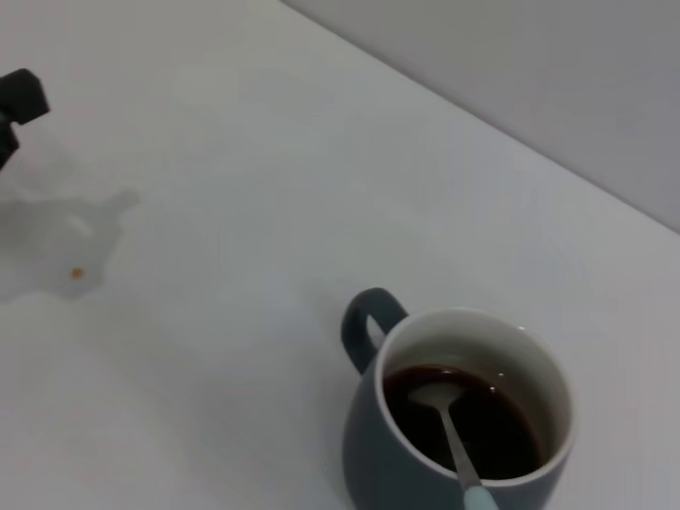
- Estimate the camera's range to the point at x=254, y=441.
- 315 millimetres
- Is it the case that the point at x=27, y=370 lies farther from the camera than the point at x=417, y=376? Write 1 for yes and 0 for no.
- 1
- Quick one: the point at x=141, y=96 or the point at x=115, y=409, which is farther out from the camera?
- the point at x=141, y=96
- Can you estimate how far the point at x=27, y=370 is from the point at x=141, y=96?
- 234 millimetres
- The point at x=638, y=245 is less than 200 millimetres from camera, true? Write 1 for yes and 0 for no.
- 0
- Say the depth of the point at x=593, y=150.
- 451 millimetres
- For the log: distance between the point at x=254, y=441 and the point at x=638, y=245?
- 283 millimetres
